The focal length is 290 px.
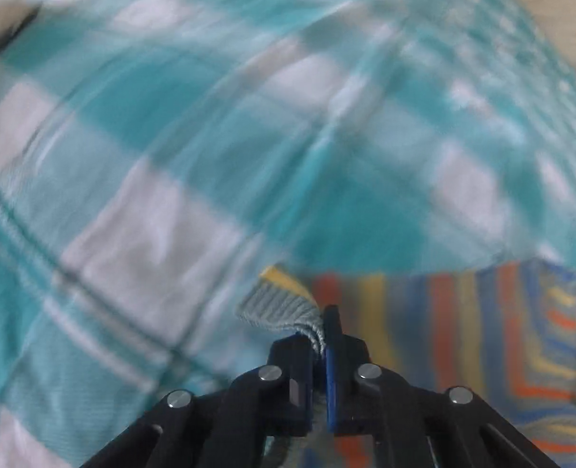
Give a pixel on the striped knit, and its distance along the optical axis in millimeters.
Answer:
(486, 333), 165 millimeters

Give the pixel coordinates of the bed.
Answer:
[129, 190]

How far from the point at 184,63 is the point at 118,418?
219 millimetres

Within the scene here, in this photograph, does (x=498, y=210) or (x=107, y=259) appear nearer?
(x=107, y=259)

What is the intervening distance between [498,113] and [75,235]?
0.440m

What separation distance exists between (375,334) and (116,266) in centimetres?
13.7

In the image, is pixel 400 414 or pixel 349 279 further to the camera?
pixel 349 279

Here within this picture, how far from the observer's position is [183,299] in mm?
129

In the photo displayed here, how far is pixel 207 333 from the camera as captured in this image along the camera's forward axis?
0.415ft

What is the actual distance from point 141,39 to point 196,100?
9.6 centimetres

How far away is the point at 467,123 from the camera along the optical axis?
24.3cm

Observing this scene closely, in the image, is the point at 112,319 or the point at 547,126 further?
the point at 547,126

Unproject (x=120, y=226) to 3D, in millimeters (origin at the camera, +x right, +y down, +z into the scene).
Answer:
(-85, -4, 132)

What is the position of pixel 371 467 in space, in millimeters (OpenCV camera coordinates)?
(41, 124, 116)

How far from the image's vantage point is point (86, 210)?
129mm

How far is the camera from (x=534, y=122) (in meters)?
0.337

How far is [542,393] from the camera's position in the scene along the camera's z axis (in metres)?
0.156

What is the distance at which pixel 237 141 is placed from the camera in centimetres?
16.4

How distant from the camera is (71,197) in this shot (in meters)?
0.128
